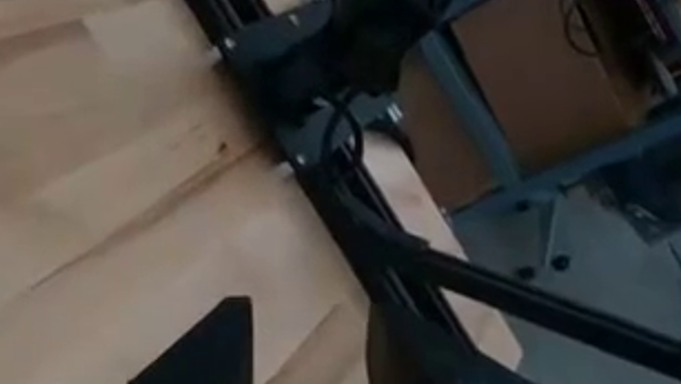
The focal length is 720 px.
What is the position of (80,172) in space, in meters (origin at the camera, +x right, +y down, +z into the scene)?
(-0.161, -0.012, 0.428)

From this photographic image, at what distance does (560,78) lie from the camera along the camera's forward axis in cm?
208.2

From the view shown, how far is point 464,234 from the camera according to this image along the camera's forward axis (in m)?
2.721

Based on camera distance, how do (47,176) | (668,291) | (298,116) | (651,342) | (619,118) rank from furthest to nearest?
(668,291), (619,118), (298,116), (651,342), (47,176)

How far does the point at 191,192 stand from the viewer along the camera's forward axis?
49.8 cm

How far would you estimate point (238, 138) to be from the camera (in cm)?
56.1

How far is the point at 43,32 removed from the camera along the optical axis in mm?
451

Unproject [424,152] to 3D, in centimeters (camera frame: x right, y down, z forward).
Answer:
(25.8, -12.5, 234.8)

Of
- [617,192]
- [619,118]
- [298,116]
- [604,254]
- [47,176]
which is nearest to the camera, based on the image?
[47,176]

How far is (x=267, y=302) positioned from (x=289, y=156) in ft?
0.400

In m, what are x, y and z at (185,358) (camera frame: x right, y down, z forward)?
(-0.018, 0.019, 0.080)

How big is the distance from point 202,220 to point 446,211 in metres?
1.968

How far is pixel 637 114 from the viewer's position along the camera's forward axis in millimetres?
2139

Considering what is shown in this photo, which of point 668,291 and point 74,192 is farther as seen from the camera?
point 668,291

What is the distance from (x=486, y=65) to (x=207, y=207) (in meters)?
1.774

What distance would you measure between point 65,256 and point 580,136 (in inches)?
75.57

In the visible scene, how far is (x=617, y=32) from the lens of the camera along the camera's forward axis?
223.8 centimetres

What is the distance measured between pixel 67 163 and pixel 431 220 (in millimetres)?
409

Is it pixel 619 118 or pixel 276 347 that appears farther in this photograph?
pixel 619 118

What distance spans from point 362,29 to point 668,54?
1.961m

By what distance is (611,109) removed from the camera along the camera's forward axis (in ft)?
6.758

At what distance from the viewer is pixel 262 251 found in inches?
20.90

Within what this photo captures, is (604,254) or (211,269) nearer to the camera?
(211,269)
